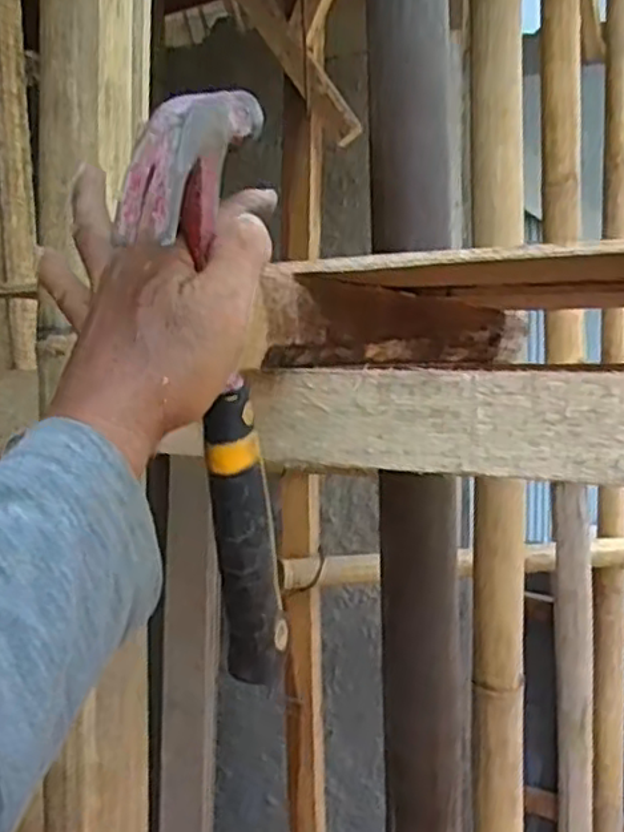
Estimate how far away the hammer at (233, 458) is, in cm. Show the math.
Edge pixels: (214, 91), (237, 681)
True size across the view: about 26.9 cm
Size in the image = sqrt((237 - 214)^2 + (681 - 91)^2) = 590 px
Focal length: about 810 px
Depth = focal length * true size / size in the image = 810 * 26.9 / 590 = 36.9 cm
